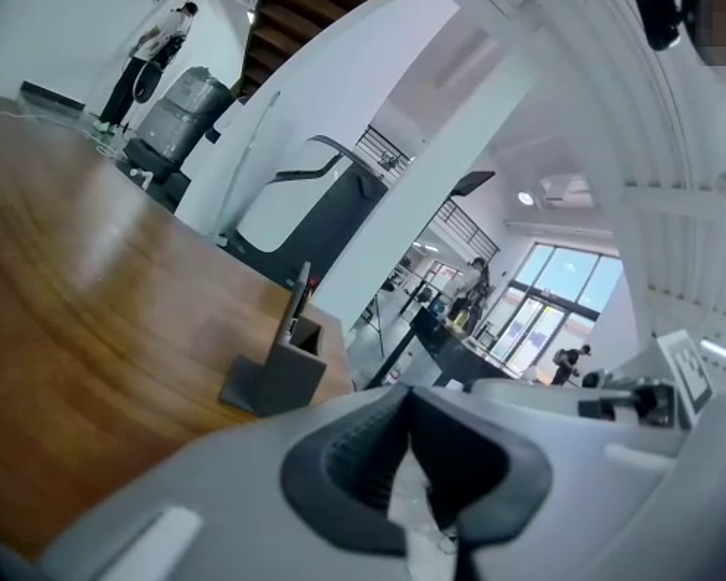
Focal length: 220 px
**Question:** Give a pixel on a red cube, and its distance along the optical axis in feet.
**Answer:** I can't tell, because I don't see any red cube.

